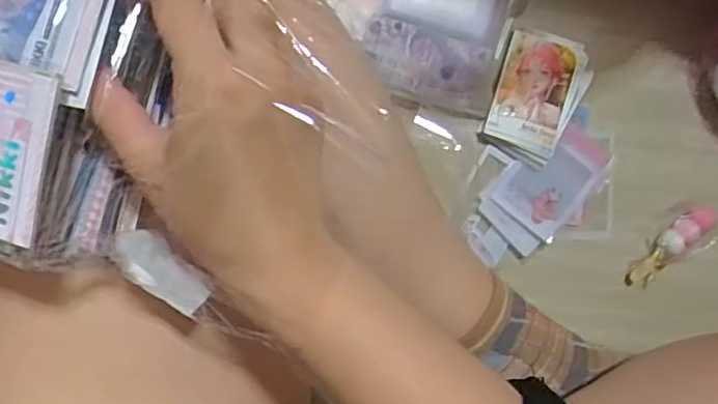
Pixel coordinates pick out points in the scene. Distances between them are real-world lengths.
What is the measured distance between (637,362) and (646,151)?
0.172m

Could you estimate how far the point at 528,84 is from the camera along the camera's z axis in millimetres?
469

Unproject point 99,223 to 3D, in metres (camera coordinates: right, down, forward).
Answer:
(-0.120, 0.010, 0.292)

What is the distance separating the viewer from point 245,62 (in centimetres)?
23.3

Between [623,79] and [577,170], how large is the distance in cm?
8.1

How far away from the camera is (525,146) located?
1.550 feet

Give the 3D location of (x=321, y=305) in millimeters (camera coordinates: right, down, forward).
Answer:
(-15, 41, 249)

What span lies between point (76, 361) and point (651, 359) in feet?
1.392

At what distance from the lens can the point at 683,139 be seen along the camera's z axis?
0.503 m

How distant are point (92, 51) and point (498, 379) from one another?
0.684 feet

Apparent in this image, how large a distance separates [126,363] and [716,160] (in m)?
0.460

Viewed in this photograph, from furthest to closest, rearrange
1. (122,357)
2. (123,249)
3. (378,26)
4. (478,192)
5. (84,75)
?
(478,192), (378,26), (122,357), (123,249), (84,75)

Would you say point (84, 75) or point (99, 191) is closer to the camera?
point (84, 75)

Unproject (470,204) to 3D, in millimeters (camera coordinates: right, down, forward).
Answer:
(85, 2, 481)

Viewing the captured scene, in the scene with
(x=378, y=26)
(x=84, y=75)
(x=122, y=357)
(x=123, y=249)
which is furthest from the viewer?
(x=378, y=26)

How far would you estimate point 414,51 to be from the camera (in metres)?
0.441

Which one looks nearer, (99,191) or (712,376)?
(99,191)

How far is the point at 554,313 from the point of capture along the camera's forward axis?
0.514 m

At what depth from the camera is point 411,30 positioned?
17.09 inches

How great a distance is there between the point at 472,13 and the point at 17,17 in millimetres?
292

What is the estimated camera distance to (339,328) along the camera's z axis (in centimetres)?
24.8

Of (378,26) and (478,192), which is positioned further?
(478,192)

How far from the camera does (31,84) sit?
23.3 cm
